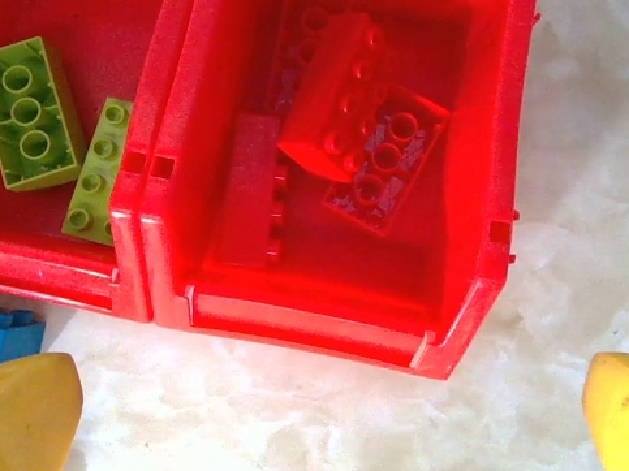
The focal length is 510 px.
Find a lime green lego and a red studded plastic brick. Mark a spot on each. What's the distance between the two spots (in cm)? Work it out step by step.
Lime green lego: at (25, 93), depth ≈ 22.7 cm
Red studded plastic brick: at (328, 125), depth ≈ 19.8 cm
Difference across the image ≈ 13.7 cm
Depth difference = 22.7 − 19.8 = 2.9 cm
Straight-line distance = √(difference across the image² + depth difference²) = √(13.7² + 2.9²) = 14.0 cm
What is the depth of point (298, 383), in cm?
23.2
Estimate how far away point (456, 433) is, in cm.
22.9
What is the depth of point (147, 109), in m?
0.17
